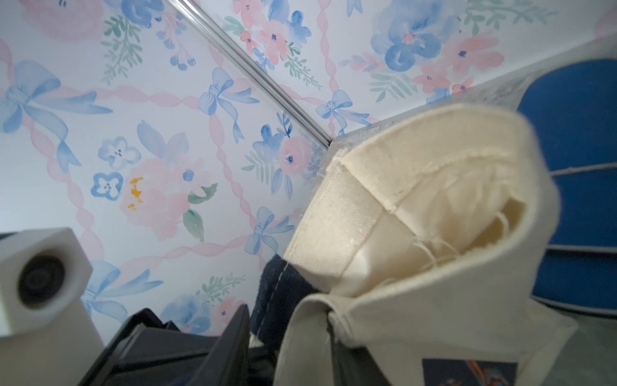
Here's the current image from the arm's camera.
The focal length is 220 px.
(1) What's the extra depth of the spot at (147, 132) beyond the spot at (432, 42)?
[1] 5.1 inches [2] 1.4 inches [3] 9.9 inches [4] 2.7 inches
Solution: [1] 5.1 inches
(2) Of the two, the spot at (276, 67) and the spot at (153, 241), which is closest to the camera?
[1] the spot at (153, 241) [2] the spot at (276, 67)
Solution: [1] the spot at (153, 241)
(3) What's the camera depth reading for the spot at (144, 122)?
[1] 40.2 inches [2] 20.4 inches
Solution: [2] 20.4 inches
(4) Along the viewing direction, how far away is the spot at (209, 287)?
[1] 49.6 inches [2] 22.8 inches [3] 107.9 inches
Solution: [2] 22.8 inches
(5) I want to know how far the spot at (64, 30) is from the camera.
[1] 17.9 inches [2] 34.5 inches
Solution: [1] 17.9 inches
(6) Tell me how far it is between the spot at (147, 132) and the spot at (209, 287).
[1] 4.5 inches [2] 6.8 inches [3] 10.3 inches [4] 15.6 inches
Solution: [4] 15.6 inches
